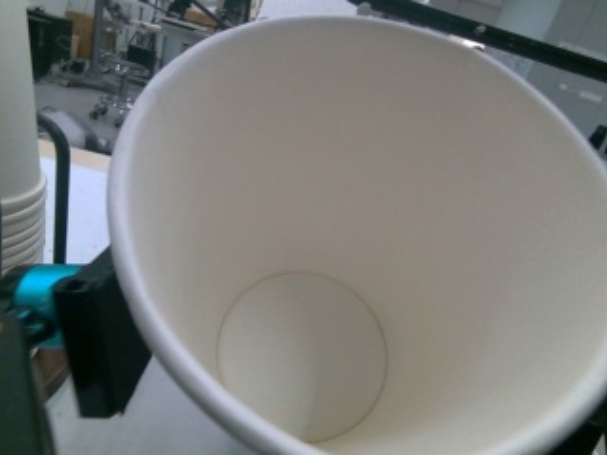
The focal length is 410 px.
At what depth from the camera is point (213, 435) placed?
0.215 m

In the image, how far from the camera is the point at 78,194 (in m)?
0.413

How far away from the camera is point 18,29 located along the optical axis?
150 mm

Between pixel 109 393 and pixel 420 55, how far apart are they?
3.86 inches

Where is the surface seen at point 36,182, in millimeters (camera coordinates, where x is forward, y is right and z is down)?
(170, -113, -19)

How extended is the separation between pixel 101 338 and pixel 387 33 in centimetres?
8.7

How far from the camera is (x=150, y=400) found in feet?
0.723

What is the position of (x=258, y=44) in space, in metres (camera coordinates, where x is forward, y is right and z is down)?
(0.086, -0.009, -0.039)

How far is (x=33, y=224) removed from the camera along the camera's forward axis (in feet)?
0.558

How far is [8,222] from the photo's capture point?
0.508 ft

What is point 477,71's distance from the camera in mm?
93

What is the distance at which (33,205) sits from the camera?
16.6cm

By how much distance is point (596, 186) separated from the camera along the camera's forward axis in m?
0.082

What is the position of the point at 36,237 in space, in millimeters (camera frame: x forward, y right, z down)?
(177, -118, 5)

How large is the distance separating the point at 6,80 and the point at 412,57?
14.5cm

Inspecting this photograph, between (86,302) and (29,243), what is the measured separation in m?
0.128

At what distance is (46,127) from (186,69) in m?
0.156
